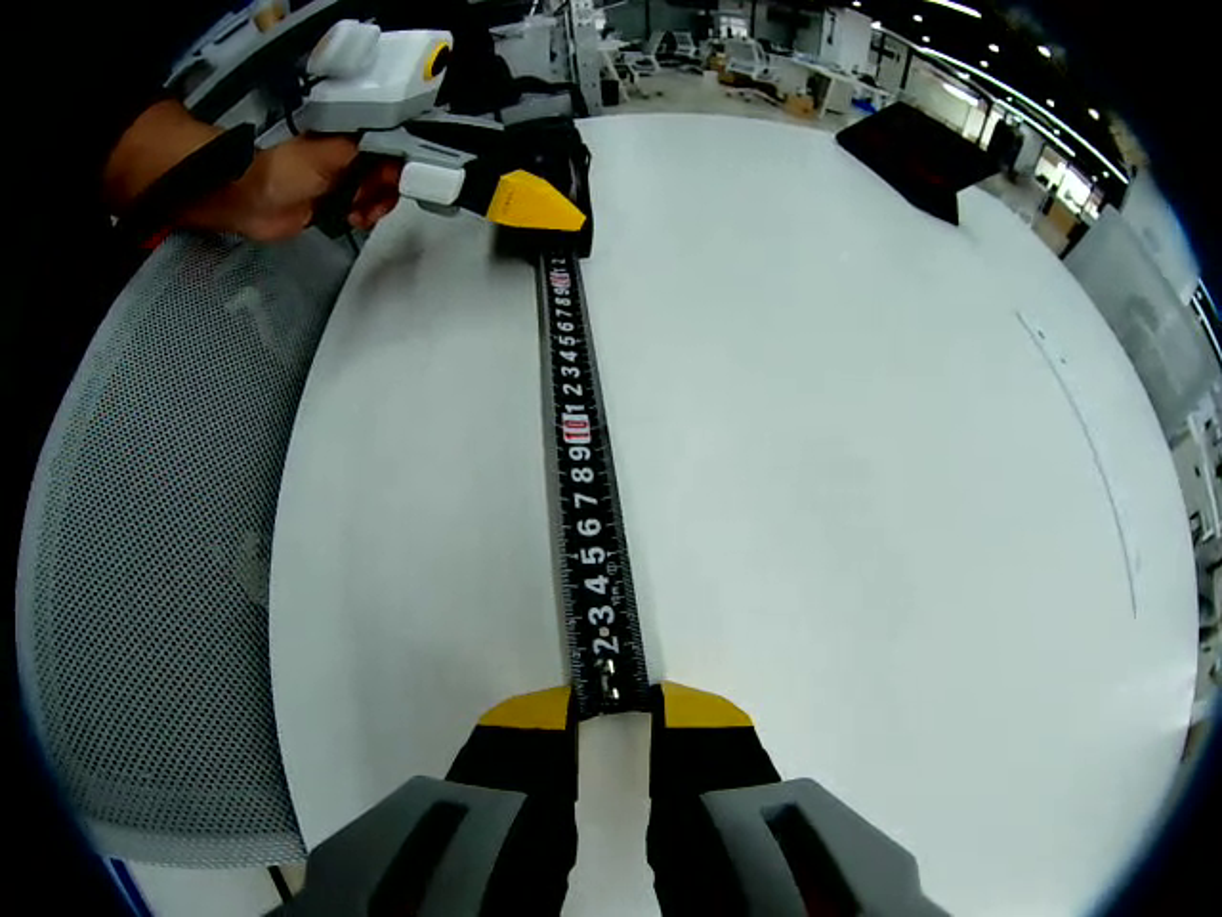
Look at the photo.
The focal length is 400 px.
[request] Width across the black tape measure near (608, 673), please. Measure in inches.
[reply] Somewhere near 0.8in.
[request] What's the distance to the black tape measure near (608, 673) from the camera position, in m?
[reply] 0.105m, roughly.
